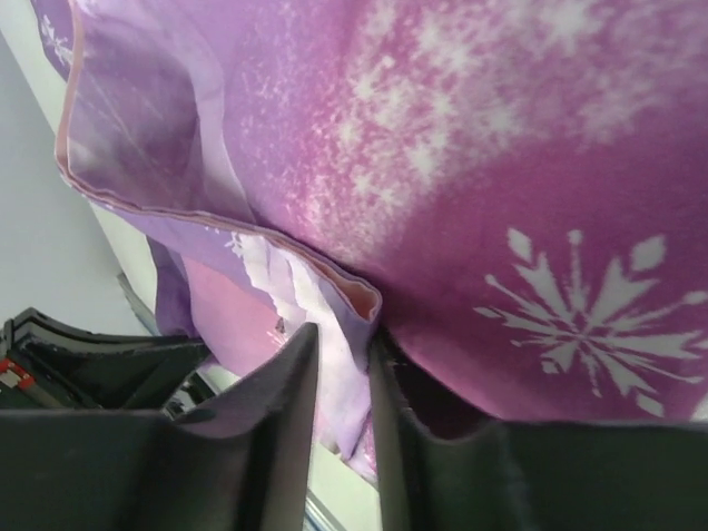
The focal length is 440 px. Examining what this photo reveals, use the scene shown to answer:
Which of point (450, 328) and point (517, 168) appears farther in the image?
point (450, 328)

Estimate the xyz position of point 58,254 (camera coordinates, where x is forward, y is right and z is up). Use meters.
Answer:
(0.603, -0.413, 0.016)

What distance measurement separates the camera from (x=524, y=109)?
0.073 m

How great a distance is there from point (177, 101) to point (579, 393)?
15.2cm

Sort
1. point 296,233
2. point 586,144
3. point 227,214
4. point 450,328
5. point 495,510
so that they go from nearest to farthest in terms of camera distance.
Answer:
point 495,510, point 586,144, point 450,328, point 296,233, point 227,214

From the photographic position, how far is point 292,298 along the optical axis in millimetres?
147

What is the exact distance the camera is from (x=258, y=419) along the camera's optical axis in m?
0.068

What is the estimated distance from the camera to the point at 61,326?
28.6 cm

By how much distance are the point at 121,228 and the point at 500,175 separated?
17.76 inches

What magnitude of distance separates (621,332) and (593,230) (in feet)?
0.069

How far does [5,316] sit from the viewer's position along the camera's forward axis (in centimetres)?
59.5

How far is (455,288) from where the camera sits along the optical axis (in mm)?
104

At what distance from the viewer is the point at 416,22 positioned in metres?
0.079

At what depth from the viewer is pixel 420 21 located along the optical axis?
7.9 centimetres

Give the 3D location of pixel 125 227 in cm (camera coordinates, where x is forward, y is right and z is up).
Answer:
(42.7, -22.5, 3.7)

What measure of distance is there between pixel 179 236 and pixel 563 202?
12.3 centimetres

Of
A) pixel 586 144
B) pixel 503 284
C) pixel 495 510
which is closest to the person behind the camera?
pixel 495 510

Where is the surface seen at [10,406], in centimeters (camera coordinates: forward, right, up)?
(24.0, -19.1, -7.9)

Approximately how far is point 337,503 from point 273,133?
1.058ft

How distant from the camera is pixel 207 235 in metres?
0.145

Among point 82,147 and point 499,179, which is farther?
point 82,147

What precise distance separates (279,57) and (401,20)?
0.131 feet

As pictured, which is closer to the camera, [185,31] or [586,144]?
[586,144]
